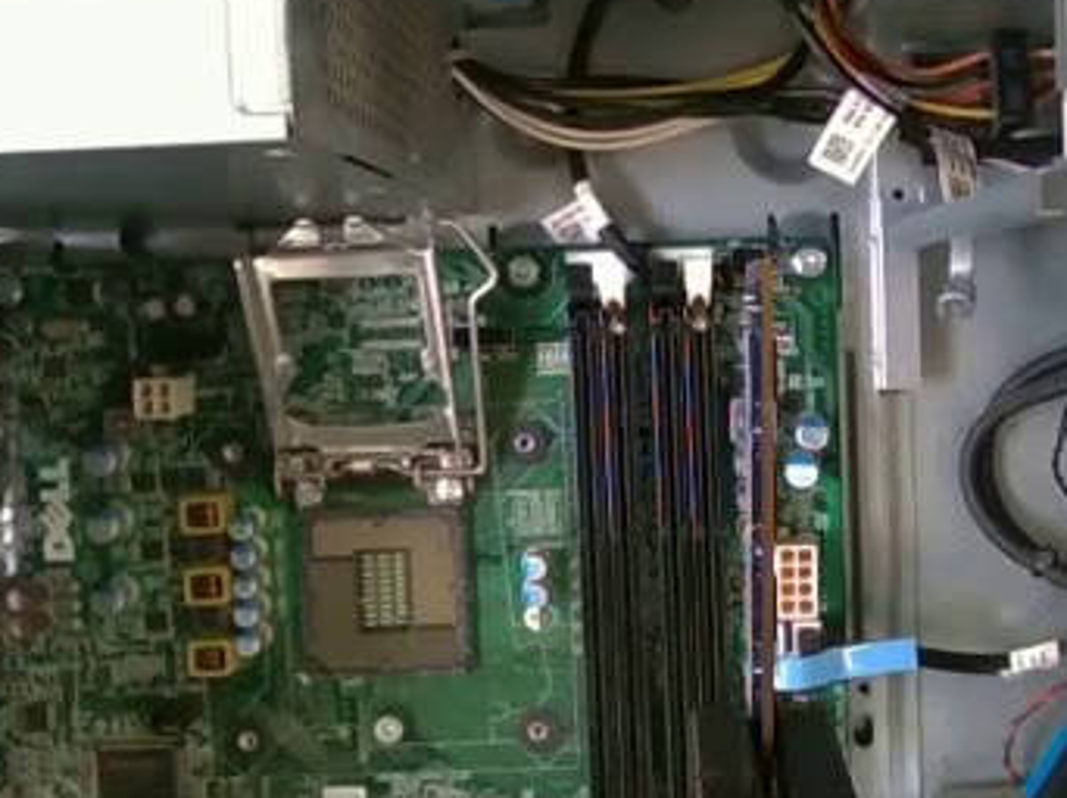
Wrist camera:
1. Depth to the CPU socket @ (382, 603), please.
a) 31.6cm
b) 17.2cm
a
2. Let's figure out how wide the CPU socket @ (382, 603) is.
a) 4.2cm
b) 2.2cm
a
